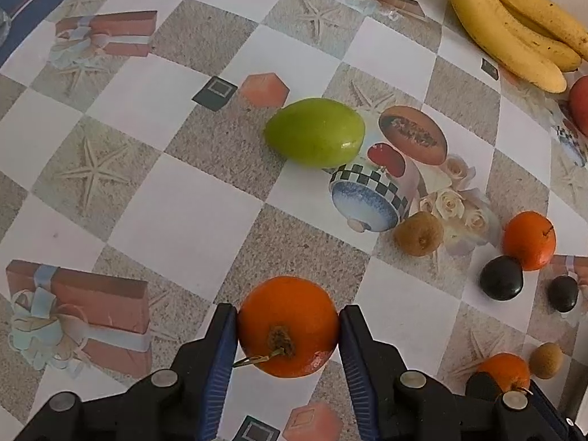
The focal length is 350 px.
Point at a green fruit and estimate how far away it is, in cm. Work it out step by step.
Location: (320, 133)
Opposite edges: (274, 115), (358, 148)
Span in the image = sqrt((358 - 274)**2 + (148 - 115)**2) = 90 px
Actual span ~ 4.9 cm
Depth = focal length * actual span / span in the image = 350 * 4.9 / 90 = 19.1 cm
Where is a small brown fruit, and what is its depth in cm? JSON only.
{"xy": [417, 235], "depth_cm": 17.9}
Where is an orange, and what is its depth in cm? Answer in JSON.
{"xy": [288, 314], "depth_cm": 11.2}
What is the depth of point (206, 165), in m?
0.194
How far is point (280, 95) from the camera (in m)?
0.215
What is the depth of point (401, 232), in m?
0.185
